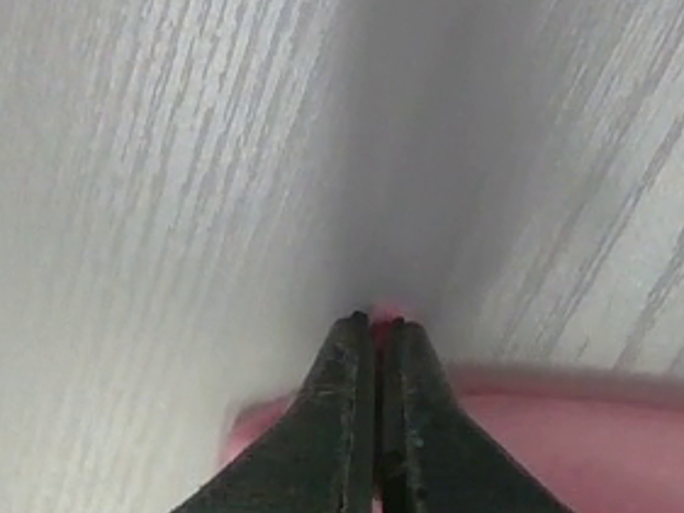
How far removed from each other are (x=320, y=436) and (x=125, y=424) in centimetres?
7.3

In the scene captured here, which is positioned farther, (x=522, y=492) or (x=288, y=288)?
(x=288, y=288)

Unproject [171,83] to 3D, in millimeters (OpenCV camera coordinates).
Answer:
(-22, -22, 134)

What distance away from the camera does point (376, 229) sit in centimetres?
14.2

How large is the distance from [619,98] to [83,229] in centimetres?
7.4

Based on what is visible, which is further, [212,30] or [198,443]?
[198,443]

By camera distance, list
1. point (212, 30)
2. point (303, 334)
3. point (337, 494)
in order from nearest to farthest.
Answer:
1. point (337, 494)
2. point (212, 30)
3. point (303, 334)

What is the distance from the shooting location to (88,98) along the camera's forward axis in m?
0.137

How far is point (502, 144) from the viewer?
133mm

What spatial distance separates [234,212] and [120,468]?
0.172 ft

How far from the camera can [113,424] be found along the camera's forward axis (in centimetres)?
16.5

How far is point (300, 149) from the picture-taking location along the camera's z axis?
0.137 meters

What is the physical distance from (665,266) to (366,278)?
0.041 metres

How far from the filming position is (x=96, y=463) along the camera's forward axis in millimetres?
170

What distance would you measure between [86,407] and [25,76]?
54 millimetres

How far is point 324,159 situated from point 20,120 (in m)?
0.041

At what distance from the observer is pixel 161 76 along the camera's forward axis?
0.134 metres

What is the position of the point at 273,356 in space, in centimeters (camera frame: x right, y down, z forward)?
(-1.0, 1.4, 15.5)

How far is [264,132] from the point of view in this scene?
136 mm

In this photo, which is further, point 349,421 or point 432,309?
point 432,309

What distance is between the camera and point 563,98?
0.129 meters

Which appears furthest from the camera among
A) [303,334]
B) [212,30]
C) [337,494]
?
[303,334]

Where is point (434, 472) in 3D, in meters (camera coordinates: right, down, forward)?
(0.008, 0.019, 0.091)
